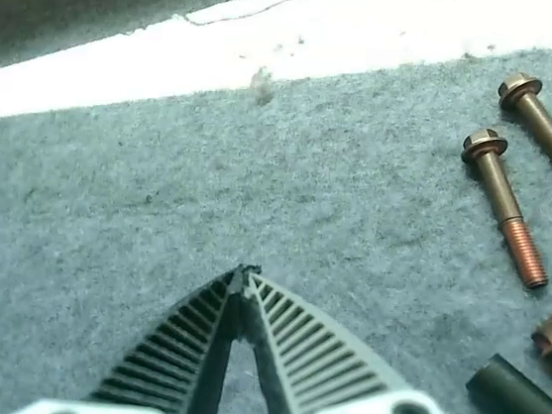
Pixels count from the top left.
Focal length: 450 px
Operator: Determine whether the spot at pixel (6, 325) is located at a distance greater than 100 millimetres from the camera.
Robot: Yes
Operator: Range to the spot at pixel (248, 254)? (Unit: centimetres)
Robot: 22.4
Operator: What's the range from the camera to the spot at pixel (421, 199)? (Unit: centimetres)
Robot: 21.5
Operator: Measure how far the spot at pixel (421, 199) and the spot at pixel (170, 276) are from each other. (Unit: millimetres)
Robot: 131
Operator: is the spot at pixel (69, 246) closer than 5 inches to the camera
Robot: No
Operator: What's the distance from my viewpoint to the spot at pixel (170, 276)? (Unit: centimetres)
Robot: 22.9
